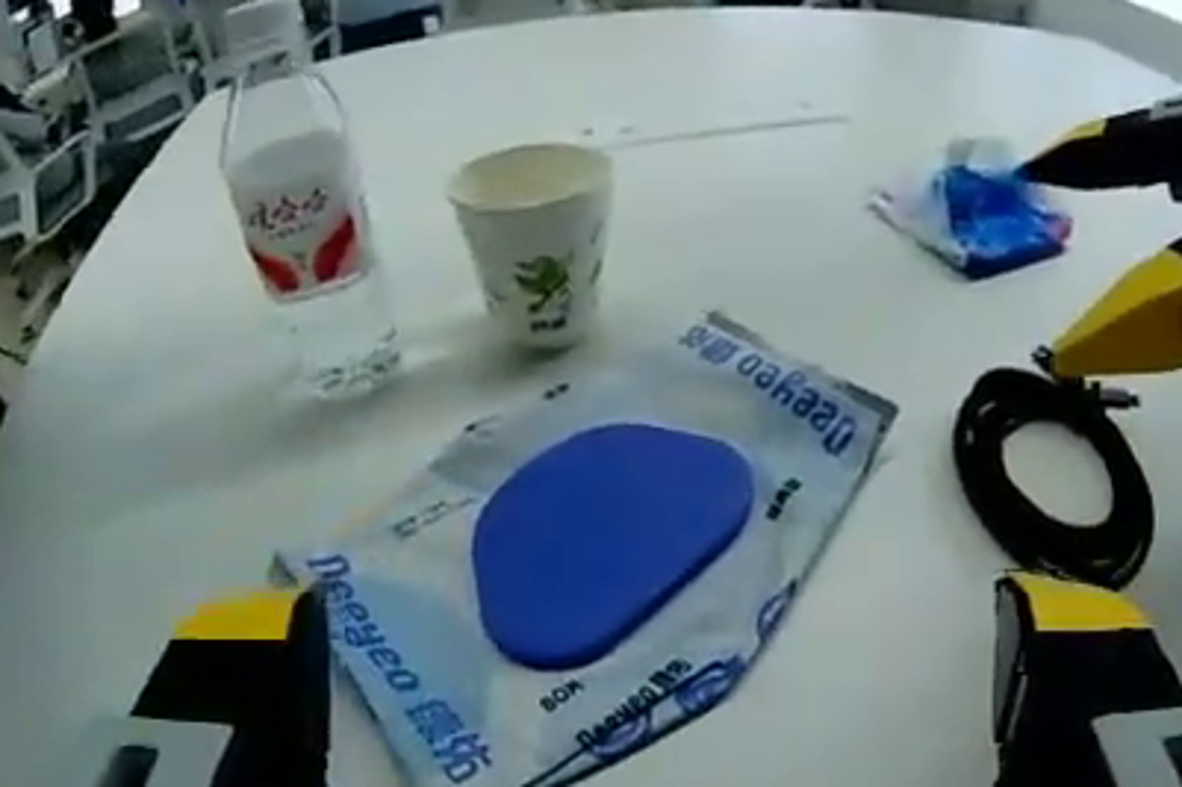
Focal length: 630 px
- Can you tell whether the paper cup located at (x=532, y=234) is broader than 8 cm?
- No.
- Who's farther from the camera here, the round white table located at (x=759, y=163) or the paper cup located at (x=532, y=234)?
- The round white table is further away.
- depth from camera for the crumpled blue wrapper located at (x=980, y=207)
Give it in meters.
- 0.379 m, roughly.
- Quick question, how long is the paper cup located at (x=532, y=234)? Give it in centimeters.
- That's around 9.6 cm.
